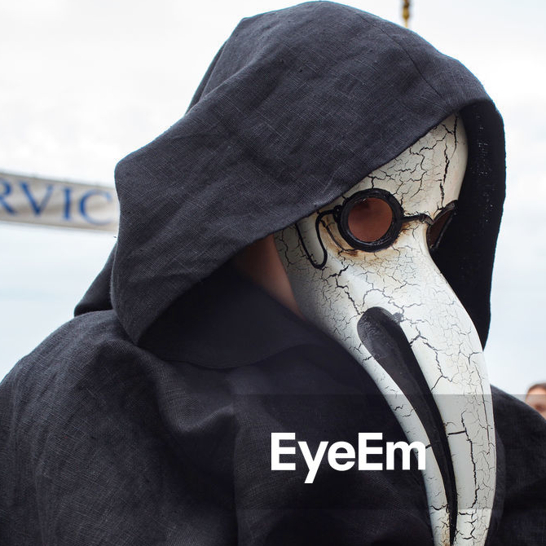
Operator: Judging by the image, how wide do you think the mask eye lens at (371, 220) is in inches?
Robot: 2.0 inches
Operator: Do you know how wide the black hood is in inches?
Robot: 12.0 inches
